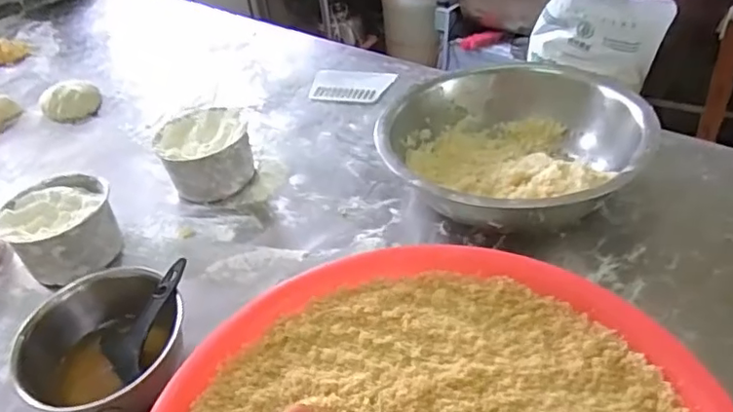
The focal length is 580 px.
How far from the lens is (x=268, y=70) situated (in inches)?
47.35

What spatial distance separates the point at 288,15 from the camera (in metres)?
2.758

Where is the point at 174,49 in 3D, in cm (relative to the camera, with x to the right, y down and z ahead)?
(-45.0, -36.9, 134.9)

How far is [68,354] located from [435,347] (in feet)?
1.450

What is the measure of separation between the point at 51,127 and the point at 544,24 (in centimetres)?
148.1

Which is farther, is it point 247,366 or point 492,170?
point 492,170

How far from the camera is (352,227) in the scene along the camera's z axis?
0.822m

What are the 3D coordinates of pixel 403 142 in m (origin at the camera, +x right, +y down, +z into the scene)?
(0.054, -0.095, 0.870)

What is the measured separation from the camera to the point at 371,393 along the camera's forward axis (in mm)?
469

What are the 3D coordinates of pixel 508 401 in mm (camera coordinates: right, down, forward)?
(111, 154, 456)

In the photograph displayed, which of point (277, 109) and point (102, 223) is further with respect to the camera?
point (277, 109)

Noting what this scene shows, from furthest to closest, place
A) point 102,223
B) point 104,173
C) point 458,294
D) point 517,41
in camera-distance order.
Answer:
point 517,41 → point 104,173 → point 102,223 → point 458,294

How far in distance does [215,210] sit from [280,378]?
42.4 centimetres

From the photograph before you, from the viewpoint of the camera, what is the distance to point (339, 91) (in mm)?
1124

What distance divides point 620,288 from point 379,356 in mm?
336

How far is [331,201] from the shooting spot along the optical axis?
86.9 cm

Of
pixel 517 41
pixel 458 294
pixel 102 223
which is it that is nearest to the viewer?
pixel 458 294

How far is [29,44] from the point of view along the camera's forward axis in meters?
1.409

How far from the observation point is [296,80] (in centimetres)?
116.8

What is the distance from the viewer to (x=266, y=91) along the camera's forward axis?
115.0cm

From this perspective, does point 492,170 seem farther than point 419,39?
No

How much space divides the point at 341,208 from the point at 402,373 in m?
0.398

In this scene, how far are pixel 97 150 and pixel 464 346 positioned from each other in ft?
2.807
